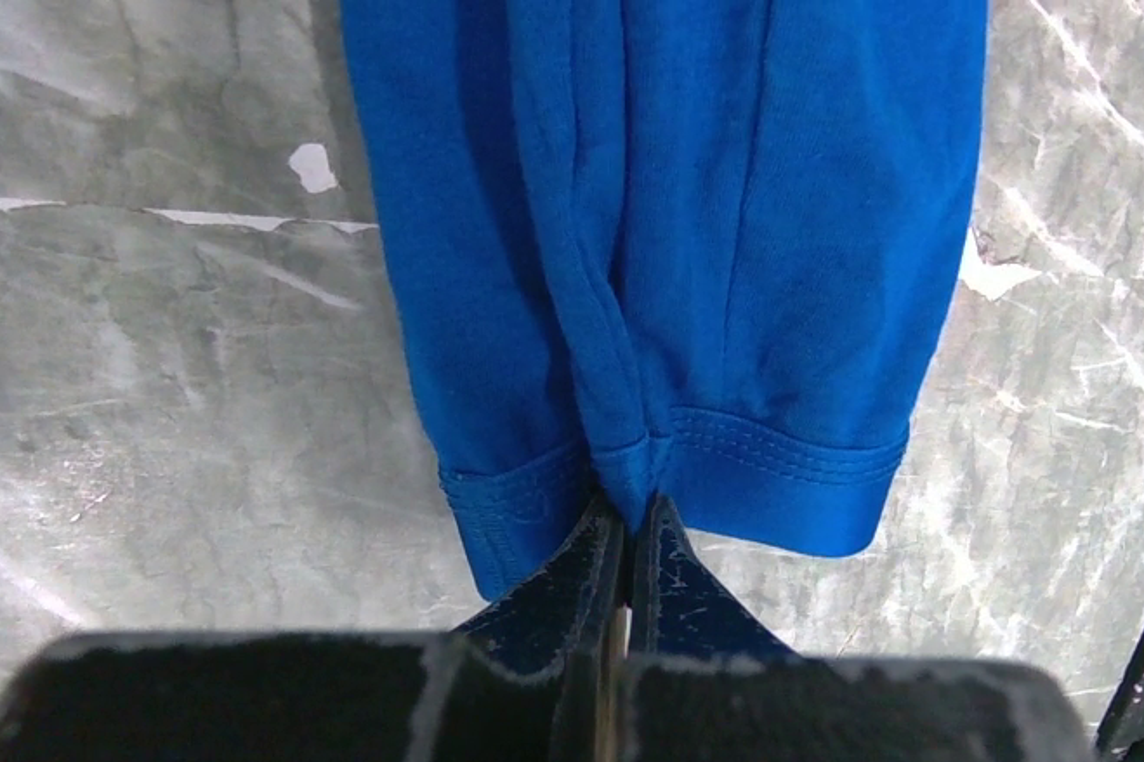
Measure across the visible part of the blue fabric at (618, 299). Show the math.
True size ≈ 10.2 cm
Endpoints: (396, 299), (948, 299)
Apparent size = 948 − 396 = 552 px
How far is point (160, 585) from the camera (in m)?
0.133
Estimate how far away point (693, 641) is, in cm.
7.7
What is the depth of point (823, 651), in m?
0.202
